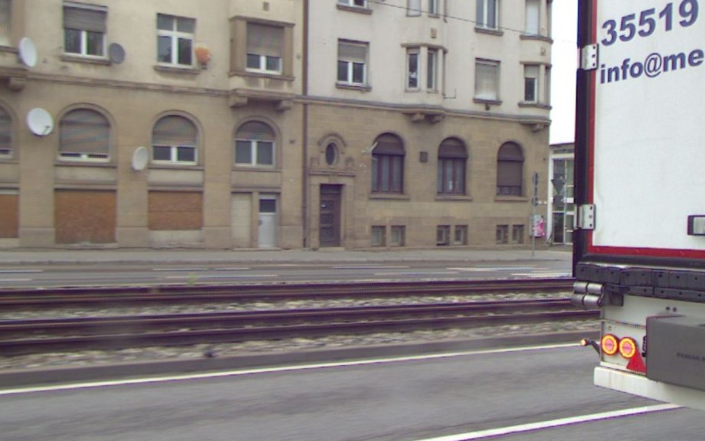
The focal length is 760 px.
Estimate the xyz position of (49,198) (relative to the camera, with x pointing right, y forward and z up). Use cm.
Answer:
(-1051, 2616, 74)

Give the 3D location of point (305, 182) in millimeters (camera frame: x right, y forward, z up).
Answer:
(-1957, 31494, 1519)

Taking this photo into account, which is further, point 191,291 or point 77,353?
point 191,291

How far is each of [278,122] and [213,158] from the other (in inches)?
123

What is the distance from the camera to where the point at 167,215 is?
28.7 metres

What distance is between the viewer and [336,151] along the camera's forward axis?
32232mm

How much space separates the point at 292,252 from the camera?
91.5 ft

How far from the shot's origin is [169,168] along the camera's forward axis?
28505mm

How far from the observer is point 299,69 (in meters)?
31.3

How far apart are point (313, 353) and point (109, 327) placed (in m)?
2.86

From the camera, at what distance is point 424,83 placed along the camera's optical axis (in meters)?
34.0

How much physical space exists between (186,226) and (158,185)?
1871mm

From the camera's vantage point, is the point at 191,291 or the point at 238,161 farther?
the point at 238,161

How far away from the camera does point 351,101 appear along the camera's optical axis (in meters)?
32.6

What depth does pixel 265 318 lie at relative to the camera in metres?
10.9

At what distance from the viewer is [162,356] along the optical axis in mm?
7649

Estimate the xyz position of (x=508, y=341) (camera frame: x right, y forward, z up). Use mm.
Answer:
(1981, 9770, -1483)

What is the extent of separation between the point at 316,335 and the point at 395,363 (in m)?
1.51

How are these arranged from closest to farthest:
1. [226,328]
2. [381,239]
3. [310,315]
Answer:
1. [226,328]
2. [310,315]
3. [381,239]

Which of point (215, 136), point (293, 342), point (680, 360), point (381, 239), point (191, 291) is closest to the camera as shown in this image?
point (680, 360)

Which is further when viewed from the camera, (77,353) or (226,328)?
(226,328)

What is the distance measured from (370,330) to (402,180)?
985 inches

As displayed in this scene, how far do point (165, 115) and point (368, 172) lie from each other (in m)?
9.39
